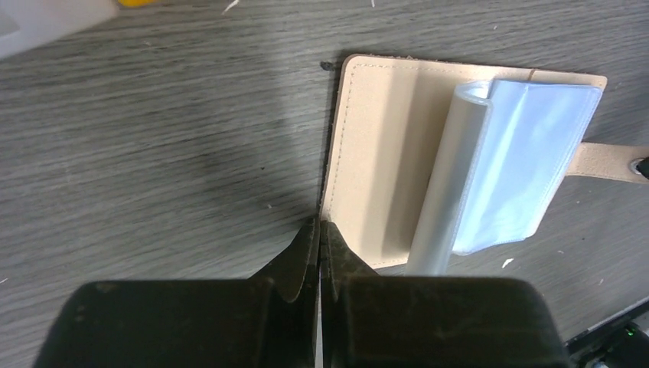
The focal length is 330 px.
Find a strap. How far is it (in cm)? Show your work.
Pixel: (607, 161)
Edge pixels: (607, 178), (609, 145)
Apparent size = √((609 - 607)² + (178 - 145)²) = 33 px
True size ≈ 2.1 cm
Distance from the camera = focal length × true size / apparent size = 330 × 2.1 / 33 = 21.0 cm
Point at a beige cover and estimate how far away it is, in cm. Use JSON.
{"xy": [395, 93], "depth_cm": 13.2}
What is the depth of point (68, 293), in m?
0.121
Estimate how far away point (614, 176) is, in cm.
20.1
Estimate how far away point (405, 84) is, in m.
0.132
